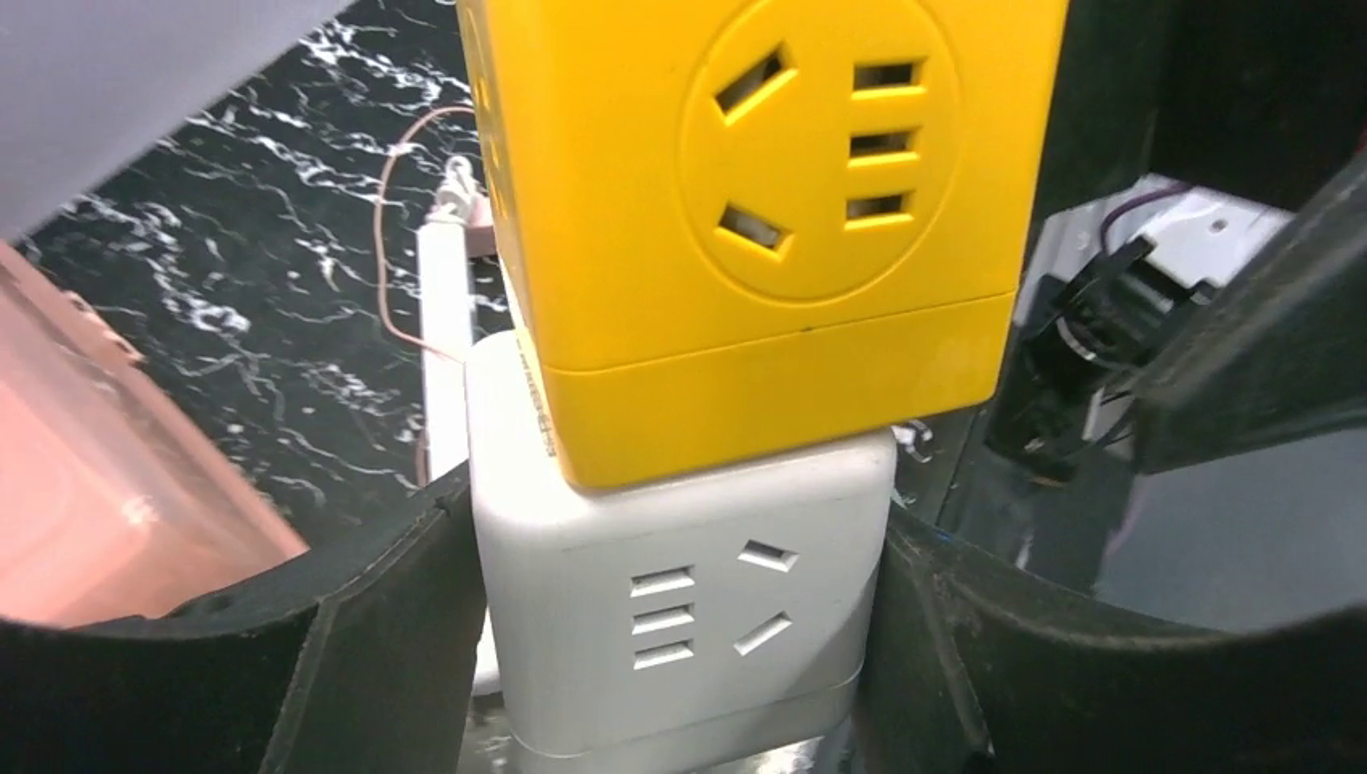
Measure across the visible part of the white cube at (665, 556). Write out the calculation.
Real size ≈ 5.6 cm
Opposite edges: (481, 556), (879, 556)
Size in pixels = 879 - 481 = 398 px
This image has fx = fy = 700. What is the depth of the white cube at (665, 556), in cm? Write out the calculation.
Depth = focal length · real size / size in pixels = 700 · 5.6 / 398 = 9.8 cm
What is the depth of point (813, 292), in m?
0.08
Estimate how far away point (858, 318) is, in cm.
7.9
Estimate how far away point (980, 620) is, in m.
0.07
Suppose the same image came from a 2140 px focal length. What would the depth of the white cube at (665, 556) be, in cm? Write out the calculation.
Depth = focal length · real size / size in pixels = 2140 · 5.6 / 398 = 30.1 cm
